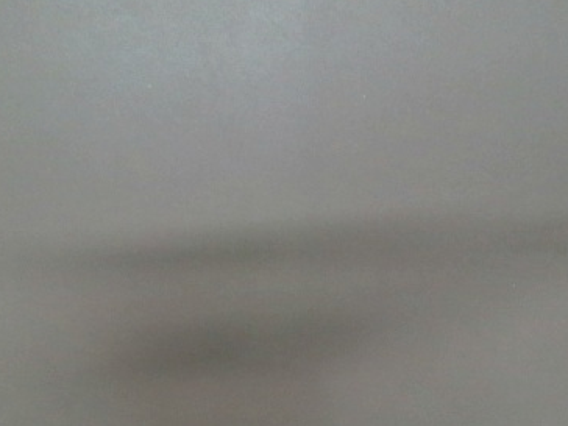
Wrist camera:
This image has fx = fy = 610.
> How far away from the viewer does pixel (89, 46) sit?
53.8 centimetres
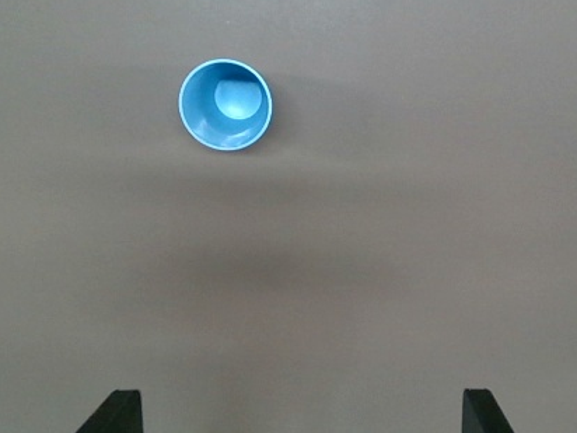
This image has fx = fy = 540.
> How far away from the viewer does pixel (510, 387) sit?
67.7 centimetres
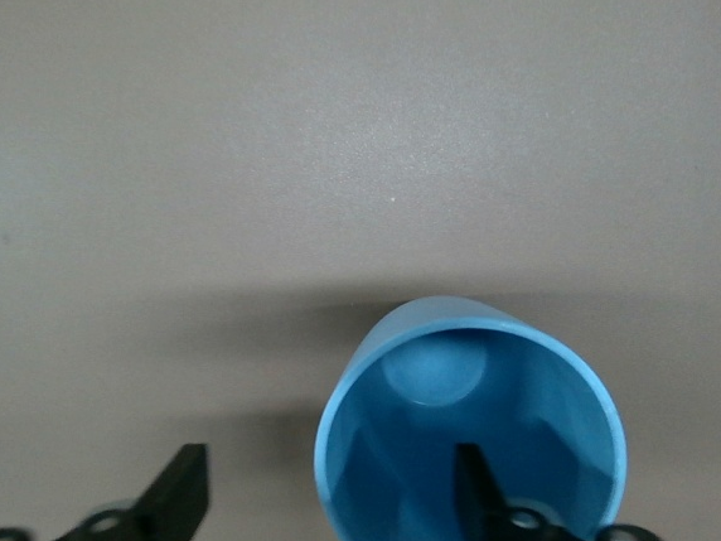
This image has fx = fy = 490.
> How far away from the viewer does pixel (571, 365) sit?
13.2 centimetres
